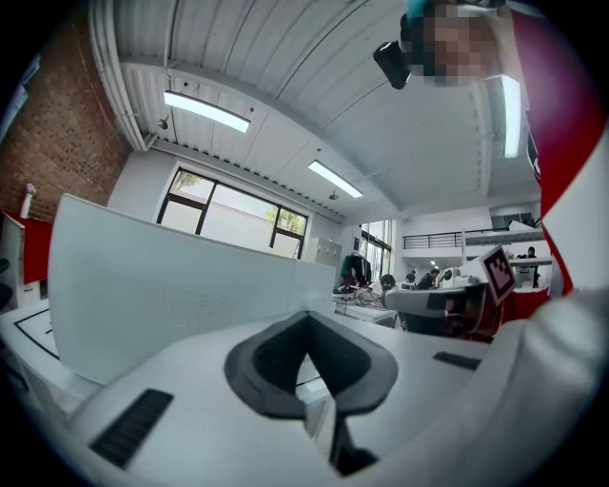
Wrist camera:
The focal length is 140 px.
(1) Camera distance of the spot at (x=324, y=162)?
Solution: 2357 mm.
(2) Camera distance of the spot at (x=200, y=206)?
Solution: 2653 mm.
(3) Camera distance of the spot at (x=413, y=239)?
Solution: 6830 mm.
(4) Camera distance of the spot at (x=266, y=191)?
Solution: 3330 mm.
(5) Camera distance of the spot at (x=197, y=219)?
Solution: 2622 mm.
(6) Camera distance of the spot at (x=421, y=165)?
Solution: 1839 mm.
